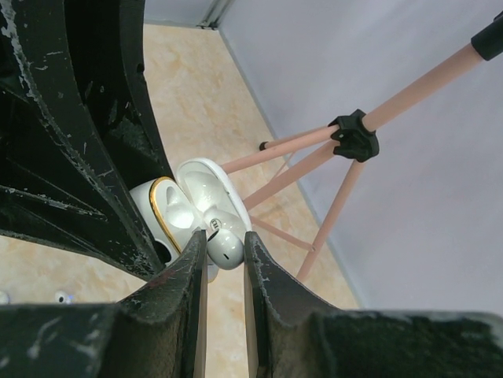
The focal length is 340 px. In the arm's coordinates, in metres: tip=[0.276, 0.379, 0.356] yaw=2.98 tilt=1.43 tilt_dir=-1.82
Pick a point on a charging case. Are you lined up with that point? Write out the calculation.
Charging case: pixel (189, 204)
Going straight down, the gripper lands at: (228, 238)
Gap right in the image ≈ -0.018 m
Gap up in the image ≈ 0.013 m
Image right, in the arm's axes = (cos(yaw), sin(yaw)) = (cos(2.98), sin(2.98)) = (-0.987, 0.161)
Image up, in the arm's axes = (-sin(yaw), cos(yaw)) = (-0.161, -0.987)
Move = gap right × image right + gap up × image up = -0.018 × (-0.987, 0.161) + 0.013 × (-0.161, -0.987) = (0.016, -0.016) m
Target = tip + move = (0.276, 0.379) + (0.016, -0.016) = (0.292, 0.363) m
Length of the move = √(0.016² + (-0.016)²) = 0.023 m
Lined up (within 0.02 m)? 0.023 ≥ 0.02, so no
